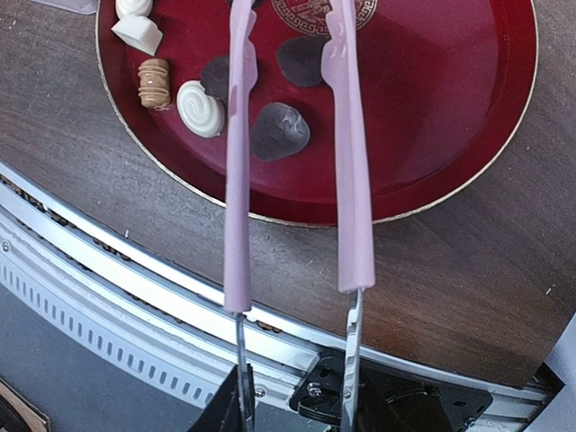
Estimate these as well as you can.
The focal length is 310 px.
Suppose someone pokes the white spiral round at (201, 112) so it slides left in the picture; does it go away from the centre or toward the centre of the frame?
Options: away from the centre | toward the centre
away from the centre
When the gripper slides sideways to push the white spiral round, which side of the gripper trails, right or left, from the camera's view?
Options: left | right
right
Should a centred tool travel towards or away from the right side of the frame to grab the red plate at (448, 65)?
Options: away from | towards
towards
